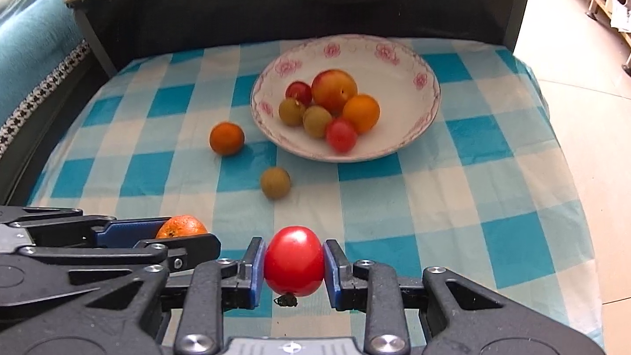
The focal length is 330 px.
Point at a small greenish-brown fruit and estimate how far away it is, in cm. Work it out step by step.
Location: (275, 183)
Edge pixels: (268, 168), (283, 198)
Span in pixels = sqrt((283 - 268)^2 + (198 - 168)^2) = 34 px
Physical span: about 2.8 cm
Depth = focal length * physical span / span in pixels = 330 * 2.8 / 34 = 27.2 cm
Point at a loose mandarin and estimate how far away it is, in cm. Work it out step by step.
Location: (227, 138)
Edge pixels: (209, 139), (245, 139)
Span in pixels = 245 - 209 = 36 px
Physical span: about 3.5 cm
Depth = focal length * physical span / span in pixels = 330 * 3.5 / 36 = 32.1 cm
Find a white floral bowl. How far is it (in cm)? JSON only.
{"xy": [411, 72], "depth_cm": 31.2}
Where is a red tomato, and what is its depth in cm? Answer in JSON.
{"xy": [294, 261], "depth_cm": 12.8}
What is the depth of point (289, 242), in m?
0.132
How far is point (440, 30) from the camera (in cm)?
35.7
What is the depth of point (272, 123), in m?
0.306
